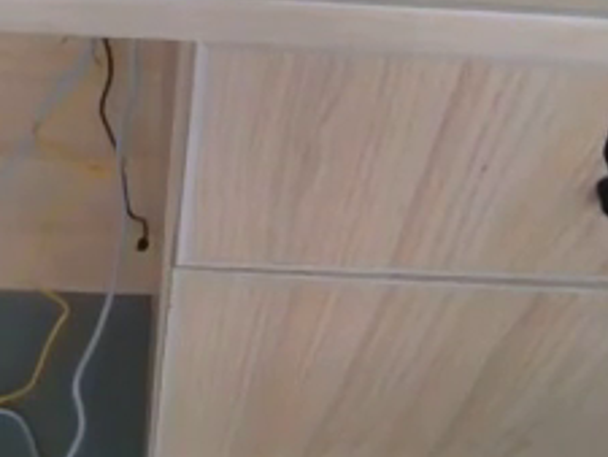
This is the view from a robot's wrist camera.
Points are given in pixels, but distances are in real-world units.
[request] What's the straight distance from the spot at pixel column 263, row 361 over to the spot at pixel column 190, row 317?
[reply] 5.4 cm or so.
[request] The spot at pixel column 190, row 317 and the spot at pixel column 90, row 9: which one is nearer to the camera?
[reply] The spot at pixel column 90, row 9 is closer.
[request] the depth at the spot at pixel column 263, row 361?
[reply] 44.7 cm.
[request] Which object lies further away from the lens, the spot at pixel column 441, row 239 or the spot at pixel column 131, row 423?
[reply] The spot at pixel column 131, row 423, I'd say.
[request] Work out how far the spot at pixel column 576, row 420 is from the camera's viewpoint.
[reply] I'd estimate 51.7 cm.
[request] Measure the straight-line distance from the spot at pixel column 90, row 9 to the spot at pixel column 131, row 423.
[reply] They're about 98.8 cm apart.
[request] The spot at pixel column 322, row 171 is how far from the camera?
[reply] I'd say 35.0 cm.
